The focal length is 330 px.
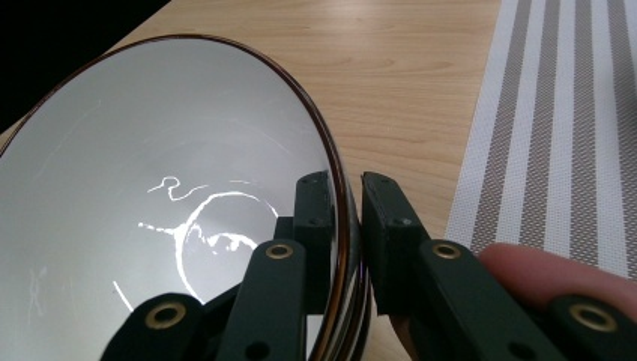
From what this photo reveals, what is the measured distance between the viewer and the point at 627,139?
0.197m

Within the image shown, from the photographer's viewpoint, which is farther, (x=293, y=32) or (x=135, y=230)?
(x=293, y=32)

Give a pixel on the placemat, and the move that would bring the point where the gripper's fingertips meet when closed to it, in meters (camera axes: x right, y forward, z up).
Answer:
(556, 113), offset (0.154, 0.108, 0.052)

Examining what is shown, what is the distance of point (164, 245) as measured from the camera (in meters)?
0.181

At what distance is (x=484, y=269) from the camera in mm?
63

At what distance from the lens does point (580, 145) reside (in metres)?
0.202

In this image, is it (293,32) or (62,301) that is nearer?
(62,301)

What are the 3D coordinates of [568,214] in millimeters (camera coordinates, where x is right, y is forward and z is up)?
(137, 177, -19)

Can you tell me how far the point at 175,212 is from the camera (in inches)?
7.26

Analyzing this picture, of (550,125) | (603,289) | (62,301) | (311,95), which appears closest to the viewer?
(603,289)

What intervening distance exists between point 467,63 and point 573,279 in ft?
0.835

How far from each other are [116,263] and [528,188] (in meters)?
0.236

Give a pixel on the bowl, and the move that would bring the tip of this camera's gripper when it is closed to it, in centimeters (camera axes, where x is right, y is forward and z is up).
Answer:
(149, 187), offset (-10.3, 7.0, 0.3)

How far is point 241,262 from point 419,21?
0.299m

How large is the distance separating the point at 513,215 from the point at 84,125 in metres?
0.236

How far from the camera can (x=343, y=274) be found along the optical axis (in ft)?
0.246

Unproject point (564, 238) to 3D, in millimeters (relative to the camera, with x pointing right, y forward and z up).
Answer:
(129, 170, -31)

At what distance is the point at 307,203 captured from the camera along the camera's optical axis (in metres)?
0.084

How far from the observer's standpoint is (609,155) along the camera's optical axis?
193mm
